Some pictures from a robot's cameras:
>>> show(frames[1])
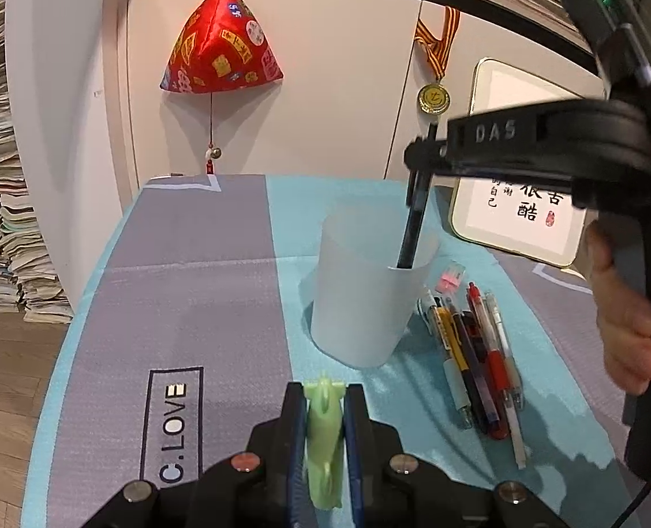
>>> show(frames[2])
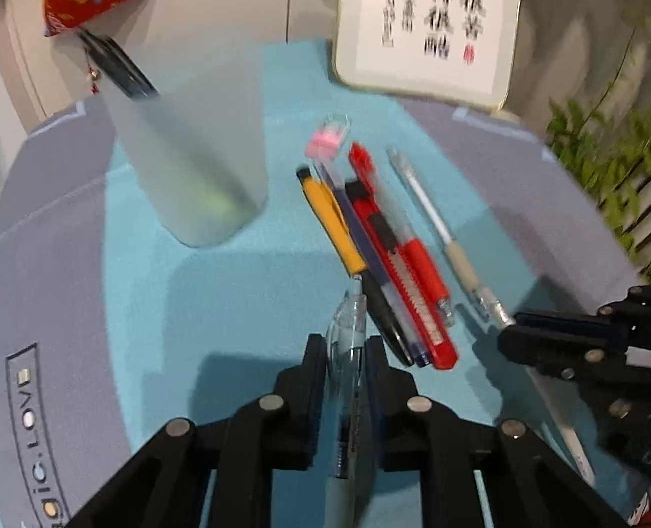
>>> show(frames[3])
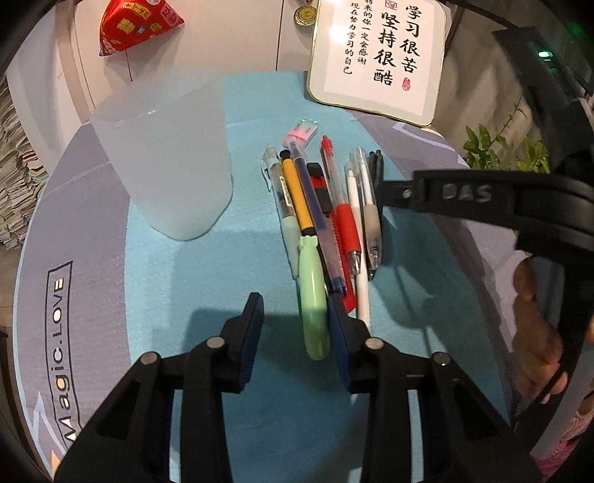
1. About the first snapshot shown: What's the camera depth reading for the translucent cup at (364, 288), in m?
0.198 m from the camera.
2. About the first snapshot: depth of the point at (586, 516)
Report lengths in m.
Close to 0.149 m.
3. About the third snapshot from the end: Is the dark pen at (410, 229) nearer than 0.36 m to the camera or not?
Yes
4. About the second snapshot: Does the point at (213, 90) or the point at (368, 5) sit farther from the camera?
Probably the point at (368, 5).
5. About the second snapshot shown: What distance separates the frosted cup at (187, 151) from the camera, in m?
It's 0.106 m away.
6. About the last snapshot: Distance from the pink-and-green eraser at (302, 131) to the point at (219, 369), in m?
Around 0.204 m.
